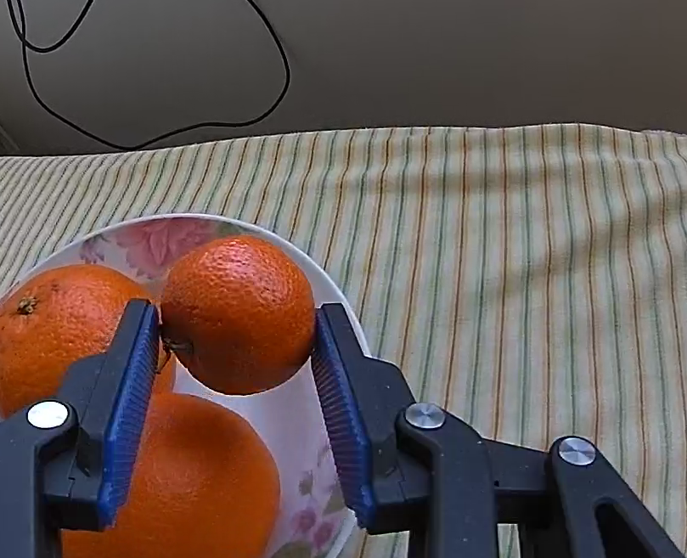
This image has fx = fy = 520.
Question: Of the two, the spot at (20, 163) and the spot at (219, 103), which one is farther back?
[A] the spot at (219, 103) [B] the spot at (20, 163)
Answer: [A] the spot at (219, 103)

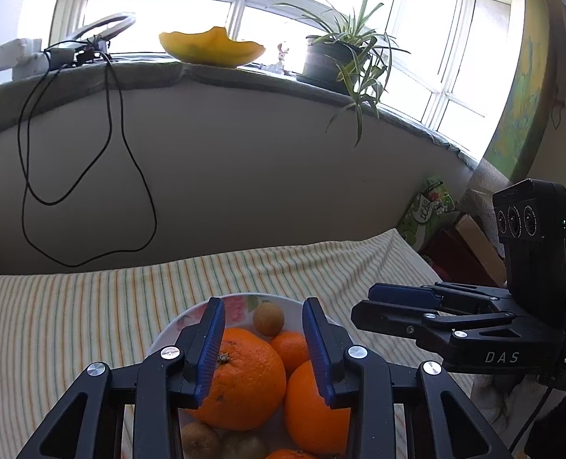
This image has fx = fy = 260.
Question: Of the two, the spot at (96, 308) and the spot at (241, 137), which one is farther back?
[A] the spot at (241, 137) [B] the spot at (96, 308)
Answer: [A] the spot at (241, 137)

